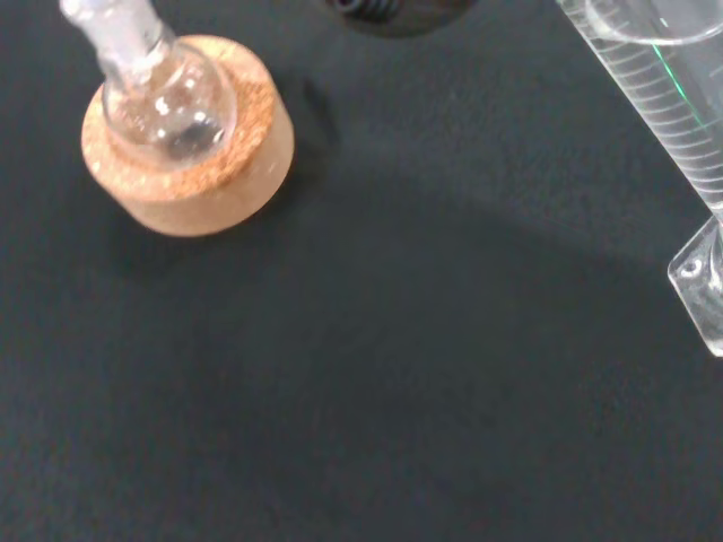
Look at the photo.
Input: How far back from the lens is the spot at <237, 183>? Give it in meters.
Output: ~0.264 meters
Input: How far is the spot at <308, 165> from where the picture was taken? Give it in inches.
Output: ~11.3 inches
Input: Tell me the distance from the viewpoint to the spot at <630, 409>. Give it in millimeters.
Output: ~227 millimeters
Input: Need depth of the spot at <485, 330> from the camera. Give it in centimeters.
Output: ~24.6 centimeters
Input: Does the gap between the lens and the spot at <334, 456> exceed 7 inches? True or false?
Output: true
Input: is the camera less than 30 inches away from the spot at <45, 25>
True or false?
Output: true
